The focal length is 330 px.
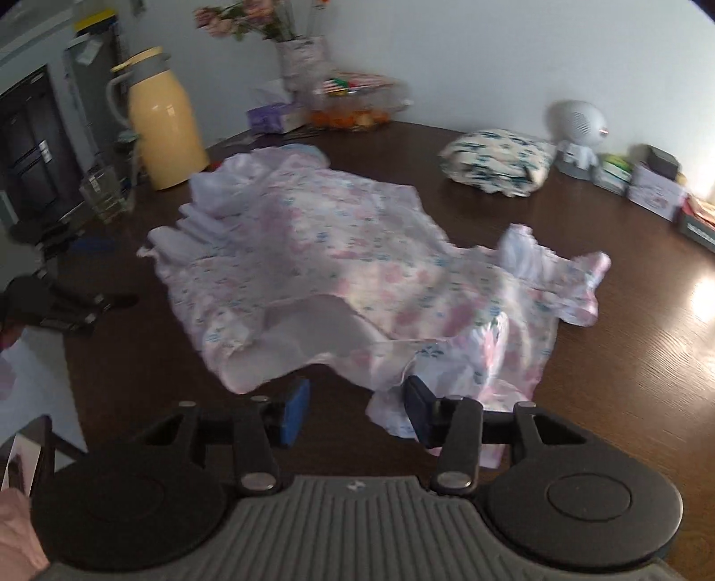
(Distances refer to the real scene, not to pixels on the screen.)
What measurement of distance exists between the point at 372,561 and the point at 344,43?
93.8cm

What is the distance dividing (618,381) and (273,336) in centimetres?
29.2

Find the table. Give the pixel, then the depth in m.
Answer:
(635, 380), 0.202 m

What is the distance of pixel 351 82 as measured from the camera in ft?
1.892

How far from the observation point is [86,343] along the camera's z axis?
308 mm

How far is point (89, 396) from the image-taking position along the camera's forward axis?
0.253m

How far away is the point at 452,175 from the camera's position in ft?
1.447

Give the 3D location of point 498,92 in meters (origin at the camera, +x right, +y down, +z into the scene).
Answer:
(0.277, -0.415, 0.521)

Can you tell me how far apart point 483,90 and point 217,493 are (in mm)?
731

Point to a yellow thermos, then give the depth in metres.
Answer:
(163, 121), 0.517 metres

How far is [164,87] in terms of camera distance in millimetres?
484

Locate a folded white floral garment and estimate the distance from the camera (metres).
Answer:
(496, 161), 0.386 metres

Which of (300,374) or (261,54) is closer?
(300,374)

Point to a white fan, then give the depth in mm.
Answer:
(577, 134), 414 mm

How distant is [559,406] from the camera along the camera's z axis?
0.205 meters

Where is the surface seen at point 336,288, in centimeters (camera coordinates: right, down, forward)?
(-1.6, -1.1, 25.5)

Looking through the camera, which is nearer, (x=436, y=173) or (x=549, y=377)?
(x=549, y=377)

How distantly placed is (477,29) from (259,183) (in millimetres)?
529

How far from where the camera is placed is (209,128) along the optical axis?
55.02 inches

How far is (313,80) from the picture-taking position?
1.794 ft
